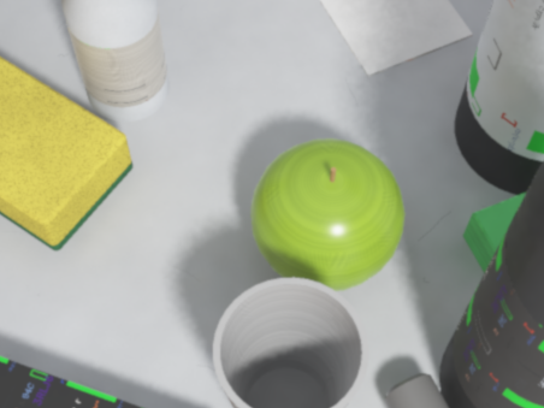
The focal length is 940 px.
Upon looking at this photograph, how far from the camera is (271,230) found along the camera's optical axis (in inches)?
18.17

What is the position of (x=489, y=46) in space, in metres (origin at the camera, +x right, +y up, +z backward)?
(0.110, 0.080, -0.472)

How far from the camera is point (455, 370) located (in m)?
0.445

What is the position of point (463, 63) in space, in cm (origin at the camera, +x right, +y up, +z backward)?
(11.9, 8.7, -57.9)

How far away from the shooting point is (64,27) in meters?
0.588

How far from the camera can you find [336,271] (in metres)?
0.459

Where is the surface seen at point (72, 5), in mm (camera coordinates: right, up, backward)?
(-101, 101, -482)

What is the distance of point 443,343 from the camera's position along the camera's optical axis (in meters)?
0.493

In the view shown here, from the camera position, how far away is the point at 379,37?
58.4 centimetres

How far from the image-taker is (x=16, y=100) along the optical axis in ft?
1.709

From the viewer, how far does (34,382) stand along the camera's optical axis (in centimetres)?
44.8

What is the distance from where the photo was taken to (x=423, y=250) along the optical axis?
1.700ft
